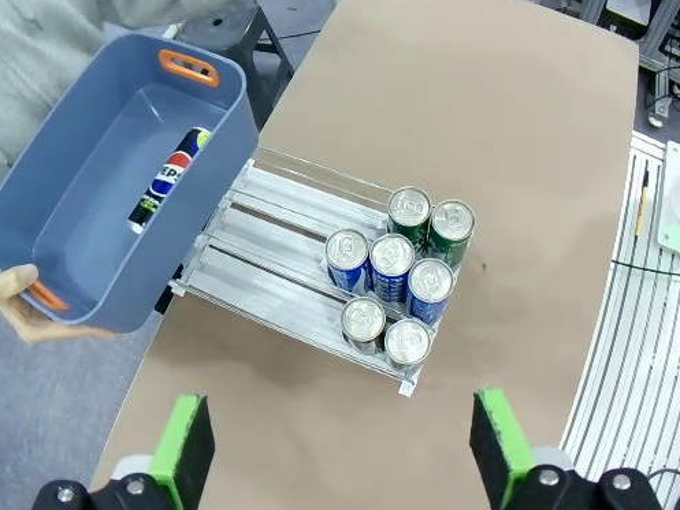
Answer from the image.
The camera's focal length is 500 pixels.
Input: Which is closer: the surface at <334, 354>, the tub at <110, 224>?
Output: tub at <110, 224>
Input: Tell me if the surface at <147, 144> is beyond 280mm from the camera. Answer yes or no.
Output: Yes.
Input: how far is the tub at <110, 224> from the surface at <274, 116> in real life
In mm, please.
Output: 373
Input: Tell me which of the surface at <593, 354> and the surface at <88, 357> is more distant from the lens.
Output: surface at <88, 357>
Input: What's the distance to the surface at <274, 116> from the camera position (mm)?
Output: 805
Input: Camera distance of the surface at <353, 311> (mm)?
Output: 557
